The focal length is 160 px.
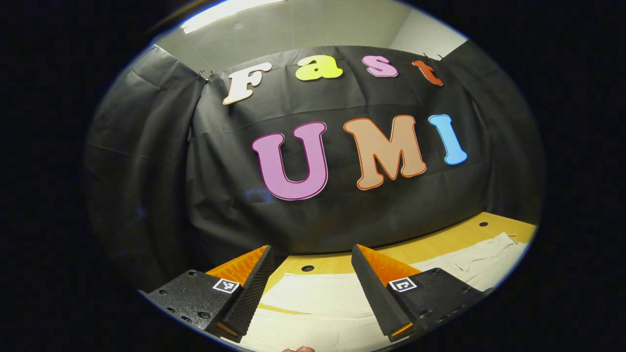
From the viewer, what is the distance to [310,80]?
1.880ft

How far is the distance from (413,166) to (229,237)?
0.876 metres

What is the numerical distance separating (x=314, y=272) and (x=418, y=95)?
1025 mm

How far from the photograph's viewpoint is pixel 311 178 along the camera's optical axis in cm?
55.2

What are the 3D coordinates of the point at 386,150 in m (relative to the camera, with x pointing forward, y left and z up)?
(0.535, -0.278, 0.122)

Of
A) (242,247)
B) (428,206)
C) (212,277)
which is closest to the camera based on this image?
(212,277)

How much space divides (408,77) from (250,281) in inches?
38.98

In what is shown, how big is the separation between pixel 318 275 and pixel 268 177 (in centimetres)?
45.4

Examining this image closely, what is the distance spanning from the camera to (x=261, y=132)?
57.5 cm

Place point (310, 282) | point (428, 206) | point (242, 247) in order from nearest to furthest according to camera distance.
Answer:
point (310, 282) → point (428, 206) → point (242, 247)

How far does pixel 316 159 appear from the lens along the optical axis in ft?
1.786

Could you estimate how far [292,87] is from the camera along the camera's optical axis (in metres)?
0.578

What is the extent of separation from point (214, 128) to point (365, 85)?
742 millimetres

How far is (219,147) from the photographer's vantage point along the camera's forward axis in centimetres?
59.7

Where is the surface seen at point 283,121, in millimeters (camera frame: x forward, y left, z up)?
(567, 112, 260)

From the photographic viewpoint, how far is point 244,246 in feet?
2.024

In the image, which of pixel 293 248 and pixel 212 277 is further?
pixel 293 248

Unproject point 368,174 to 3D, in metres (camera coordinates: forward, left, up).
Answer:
(0.541, -0.203, 0.021)

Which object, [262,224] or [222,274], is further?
[262,224]

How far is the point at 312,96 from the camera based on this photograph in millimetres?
565

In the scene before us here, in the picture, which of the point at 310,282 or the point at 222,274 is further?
the point at 310,282

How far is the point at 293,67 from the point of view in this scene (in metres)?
0.595

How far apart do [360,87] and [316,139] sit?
35.0 centimetres
